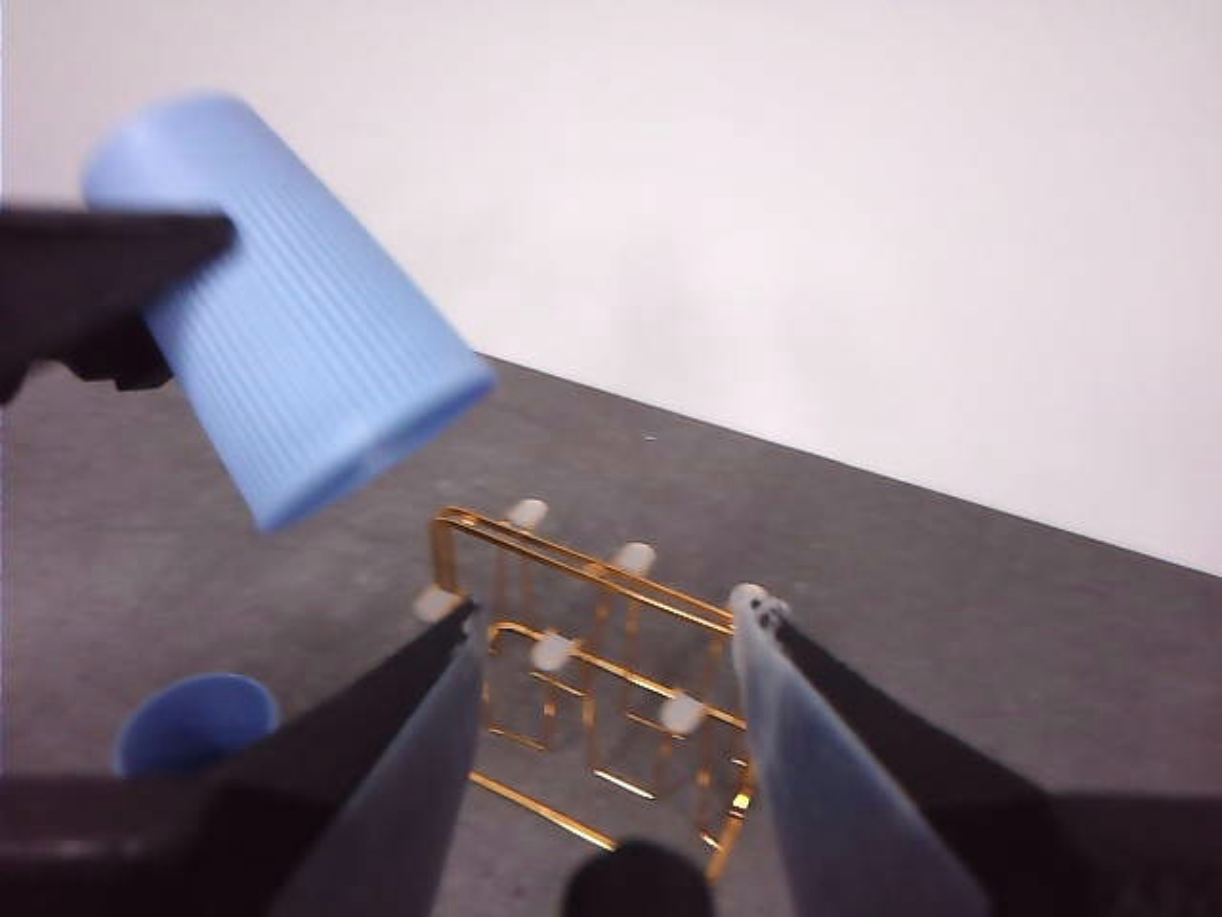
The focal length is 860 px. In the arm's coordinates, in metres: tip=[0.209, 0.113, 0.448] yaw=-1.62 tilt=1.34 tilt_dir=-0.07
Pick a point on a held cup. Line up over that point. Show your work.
Held cup: at (283, 306)
Going straight down, the gripper lands: below the image
Error right in the image ≈ -0.088 m
Error up in the image ≈ 0.118 m
Image right, in the arm's axes = (cos(yaw), sin(yaw)) = (cos(-1.62), sin(-1.62)) = (-0.049, -0.999)
Image up, in the arm's axes = (-sin(yaw), cos(yaw)) = (0.999, -0.049)
Move = error right × image right + error up × image up = -0.088 × (-0.049, -0.999) + 0.118 × (0.999, -0.049) = (0.122, 0.082) m
Target = tip + move = (0.209, 0.113) + (0.122, 0.082) = (0.331, 0.195) m
Length of the move = √(0.122² + 0.082²) = 0.147 m
Lined up to begin with (within 0.02 m)? 0.147 ≥ 0.02, so no
